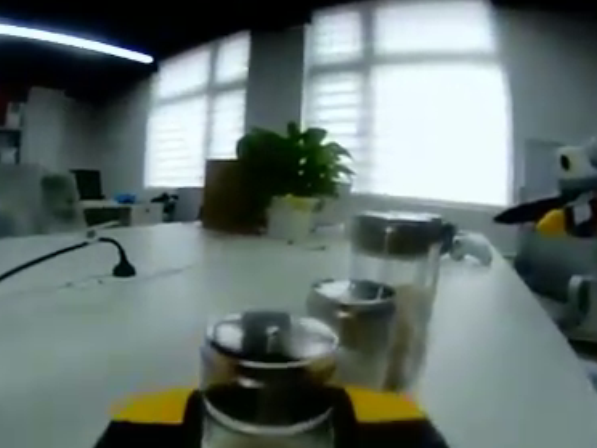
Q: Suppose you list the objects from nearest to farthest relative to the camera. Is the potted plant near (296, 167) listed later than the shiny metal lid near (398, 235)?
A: yes
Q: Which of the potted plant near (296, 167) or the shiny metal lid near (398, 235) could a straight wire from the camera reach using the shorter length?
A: the shiny metal lid
